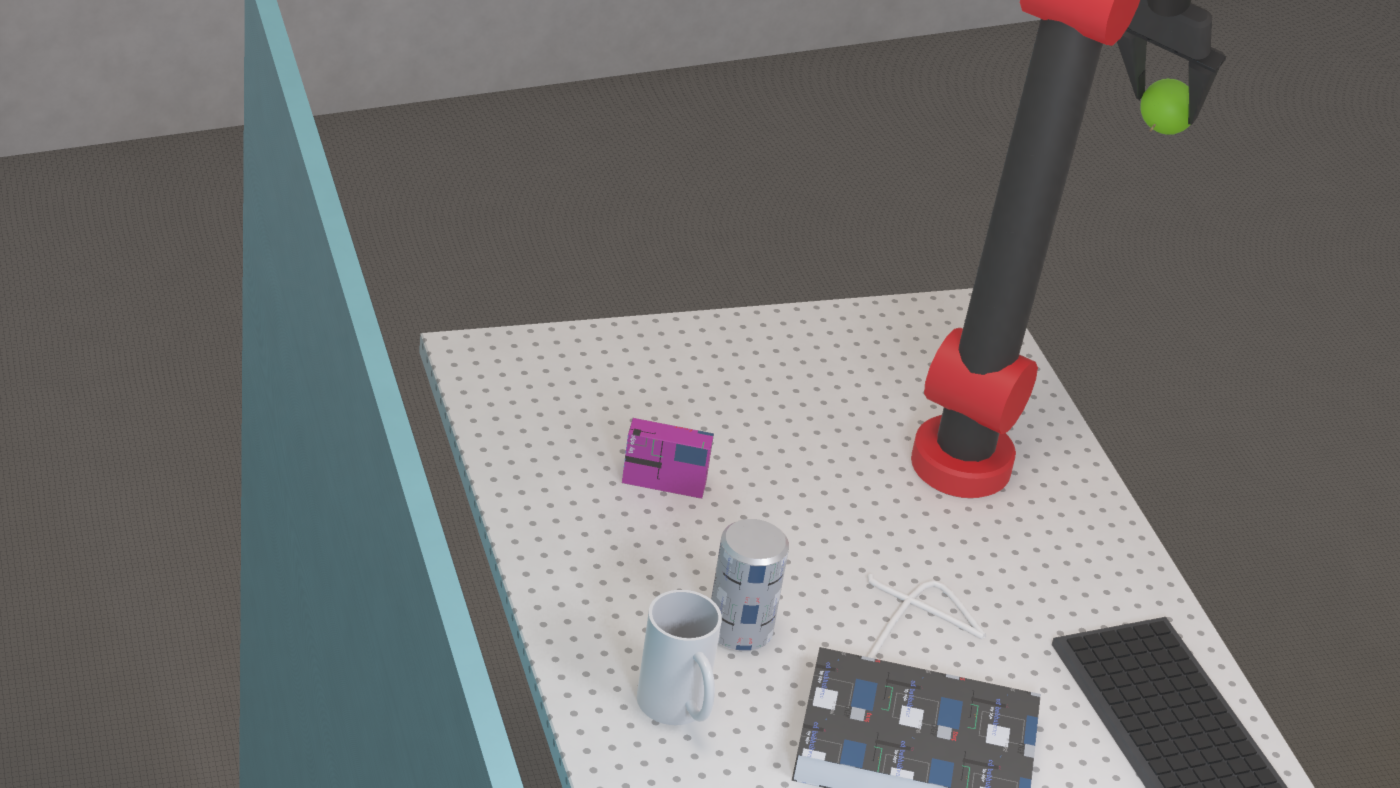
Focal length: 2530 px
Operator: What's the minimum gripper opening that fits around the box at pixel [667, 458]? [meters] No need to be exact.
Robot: Width-wise, the box at pixel [667, 458] comes in at 0.1 meters.
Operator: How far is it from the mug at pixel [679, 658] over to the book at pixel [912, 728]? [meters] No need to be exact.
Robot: The vector from the mug at pixel [679, 658] to the book at pixel [912, 728] has a length of 0.2 meters.
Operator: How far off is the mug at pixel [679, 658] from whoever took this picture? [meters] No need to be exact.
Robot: The z-distance from the camera to the mug at pixel [679, 658] is 2.3 meters.
